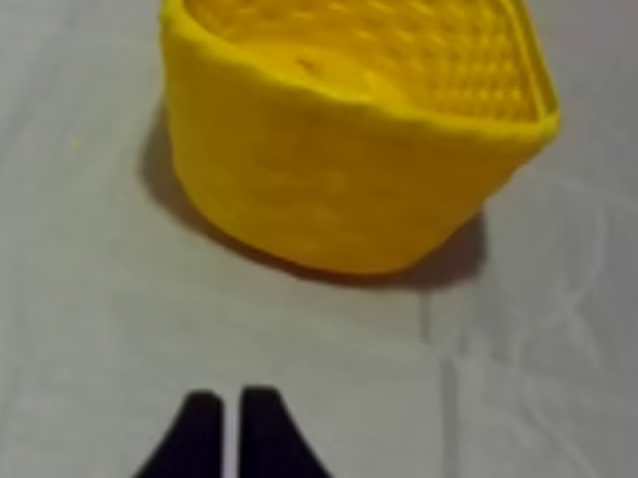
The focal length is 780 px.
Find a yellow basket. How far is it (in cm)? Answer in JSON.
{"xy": [349, 175], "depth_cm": 30.4}
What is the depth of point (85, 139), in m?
0.387
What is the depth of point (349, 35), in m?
0.478
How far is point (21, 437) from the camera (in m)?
0.272
